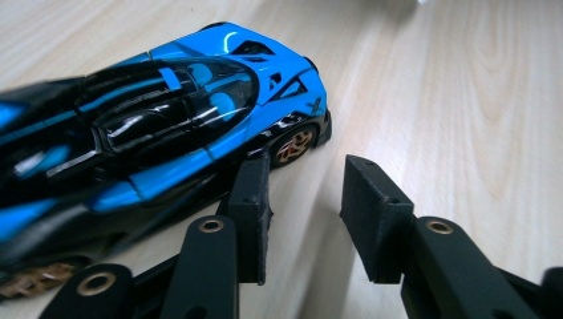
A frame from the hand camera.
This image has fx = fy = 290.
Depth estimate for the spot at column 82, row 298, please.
4.9 cm.
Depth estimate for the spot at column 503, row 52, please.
16.8 cm.
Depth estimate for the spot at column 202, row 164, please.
9.4 cm.
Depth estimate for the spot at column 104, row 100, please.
7.9 cm.
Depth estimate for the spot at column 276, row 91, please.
9.3 cm.
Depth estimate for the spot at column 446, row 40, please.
17.0 cm.
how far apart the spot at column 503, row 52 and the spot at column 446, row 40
3.3 cm.
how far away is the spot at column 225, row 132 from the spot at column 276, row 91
2.1 cm.
